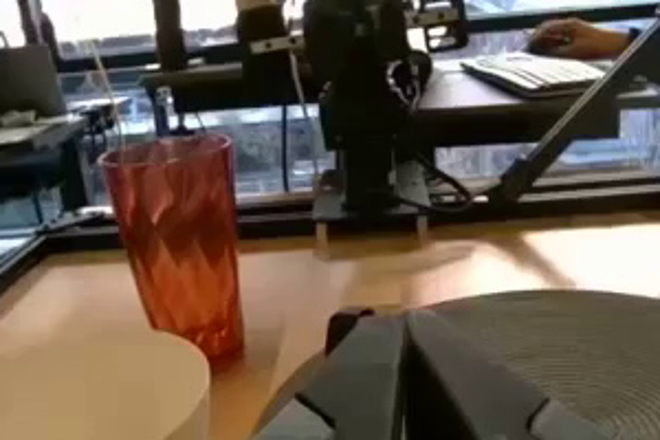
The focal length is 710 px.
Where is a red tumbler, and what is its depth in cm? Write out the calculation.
Position in the image: (166, 172)
Edges: (130, 260), (237, 248)
Size in pixels = √((237 − 130)² + (260 − 248)²) = 108 px
Physical size ≈ 7.3 cm
Depth = focal length × physical size / size in pixels = 710 × 7.3 / 108 = 48.0 cm
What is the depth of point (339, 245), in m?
0.726
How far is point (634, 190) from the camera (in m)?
0.750
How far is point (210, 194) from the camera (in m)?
0.472
